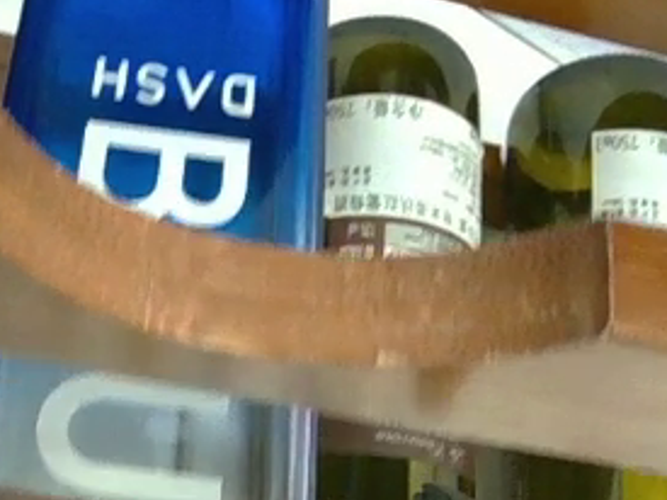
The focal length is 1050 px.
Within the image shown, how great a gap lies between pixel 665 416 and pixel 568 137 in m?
0.284

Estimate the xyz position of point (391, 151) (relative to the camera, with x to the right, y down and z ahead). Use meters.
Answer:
(0.017, -0.031, 0.356)

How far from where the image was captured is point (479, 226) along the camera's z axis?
14.48 inches

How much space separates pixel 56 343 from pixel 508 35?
1.081ft

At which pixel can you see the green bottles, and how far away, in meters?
(619, 185), 0.384 meters

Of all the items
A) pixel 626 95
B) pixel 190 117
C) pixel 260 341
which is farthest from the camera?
pixel 626 95

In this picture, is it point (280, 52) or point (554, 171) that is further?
point (554, 171)

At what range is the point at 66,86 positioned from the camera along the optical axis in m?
0.186

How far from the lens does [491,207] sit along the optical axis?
1.365 feet

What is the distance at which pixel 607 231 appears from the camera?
0.405 feet

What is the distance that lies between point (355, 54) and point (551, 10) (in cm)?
6.3

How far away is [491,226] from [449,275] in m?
0.283

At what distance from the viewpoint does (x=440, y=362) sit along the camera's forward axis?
0.124 m

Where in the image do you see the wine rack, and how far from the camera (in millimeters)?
(546,307), 122 millimeters

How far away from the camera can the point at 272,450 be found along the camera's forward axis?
0.528ft

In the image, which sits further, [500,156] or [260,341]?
[500,156]

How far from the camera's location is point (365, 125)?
0.360 meters

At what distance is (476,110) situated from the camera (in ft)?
1.262

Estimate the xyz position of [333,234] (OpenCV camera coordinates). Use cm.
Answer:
(-0.1, -0.4, 34.4)
